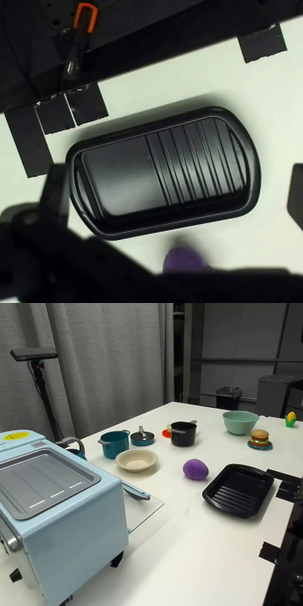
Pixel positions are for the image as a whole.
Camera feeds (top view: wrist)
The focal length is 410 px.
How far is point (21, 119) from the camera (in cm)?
61.4
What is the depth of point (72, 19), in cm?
54.5
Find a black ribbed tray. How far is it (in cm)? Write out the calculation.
Pixel: (165, 171)
Edge pixels: (153, 121), (173, 229)
Apparent span = √((173 − 153)² + (229 − 121)²) = 110 px
Real span ≈ 15.2 cm
Depth = focal length × real span ÷ apparent span = 410 × 15.2 ÷ 110 = 56.7 cm
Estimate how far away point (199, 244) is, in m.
0.594
